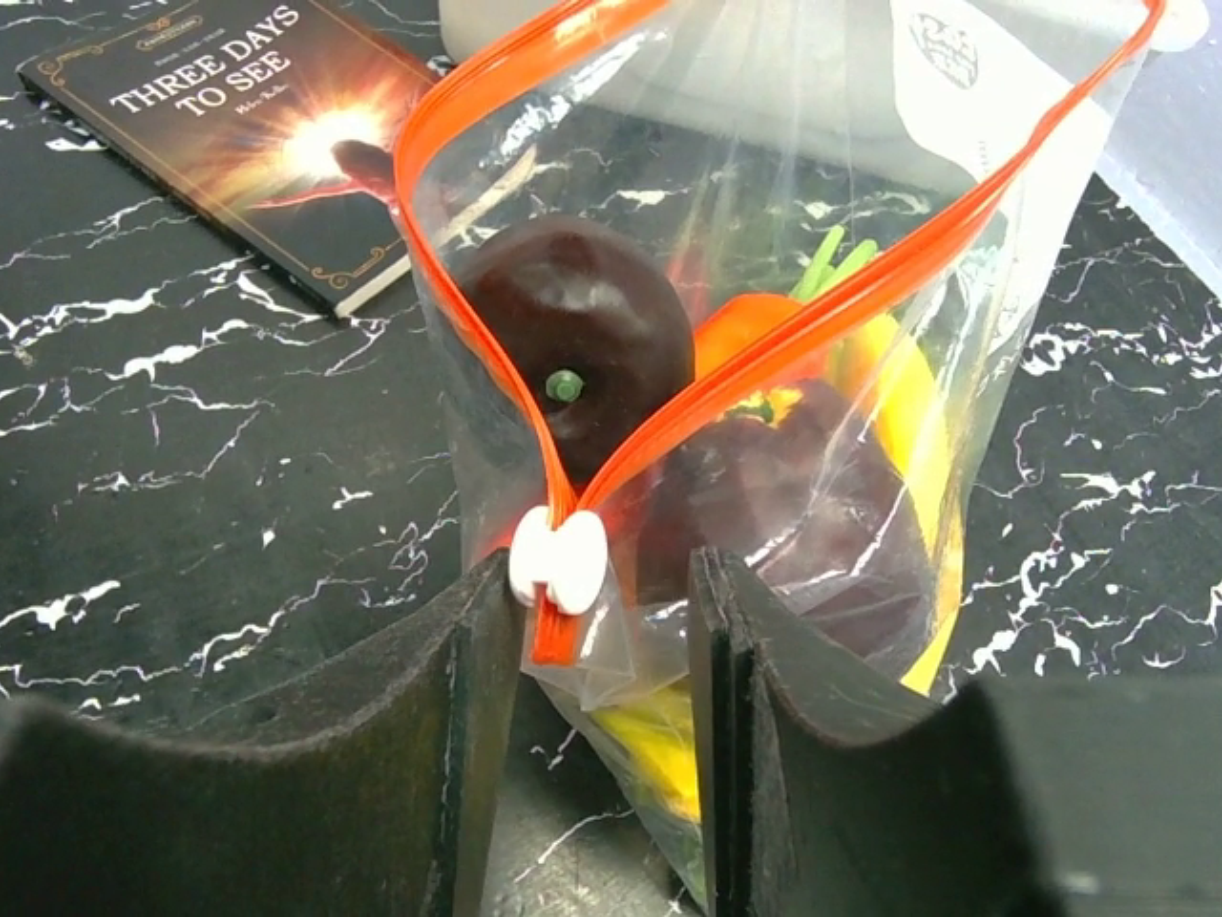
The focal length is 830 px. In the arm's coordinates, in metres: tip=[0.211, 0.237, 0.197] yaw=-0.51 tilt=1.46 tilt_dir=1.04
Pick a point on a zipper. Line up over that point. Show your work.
Zipper: at (533, 56)
Going straight down, the gripper lands at: (506, 788)
Error right in the image: about -0.023 m, after correcting for the viewing angle (in raw pixels, the point is right of the landing spot)
Error up in the image: about 0.112 m
Image right, in the arm's axes = (cos(yaw), sin(yaw)) = (cos(-0.51), sin(-0.51)) = (0.873, -0.488)
Image up, in the arm's axes = (-sin(yaw), cos(yaw)) = (0.488, 0.873)
Move = error right * image right + error up * image up = -0.023 * (0.873, -0.488) + 0.112 * (0.488, 0.873) = (0.035, 0.109) m
Goal = tip + move = (0.211, 0.237) + (0.035, 0.109) = (0.246, 0.346) m
Length of the move = sqrt(0.035^2 + 0.109^2) = 0.114 m
Lined up before moving (within 0.02 m)? 0.114 >= 0.02, so no
